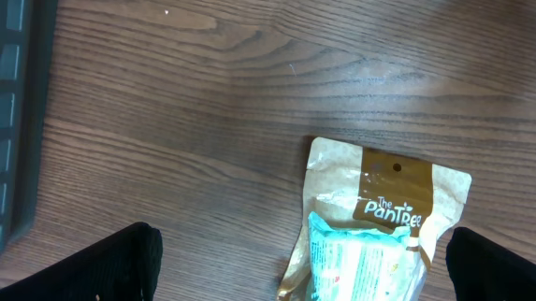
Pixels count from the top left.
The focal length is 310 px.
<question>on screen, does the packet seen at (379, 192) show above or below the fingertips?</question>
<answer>Above.</answer>
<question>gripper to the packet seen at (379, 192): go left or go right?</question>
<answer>Right.</answer>
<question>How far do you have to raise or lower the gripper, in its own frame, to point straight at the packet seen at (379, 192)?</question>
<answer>0.078 m down.</answer>
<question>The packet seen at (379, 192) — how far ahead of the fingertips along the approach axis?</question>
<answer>0.128 m.</answer>
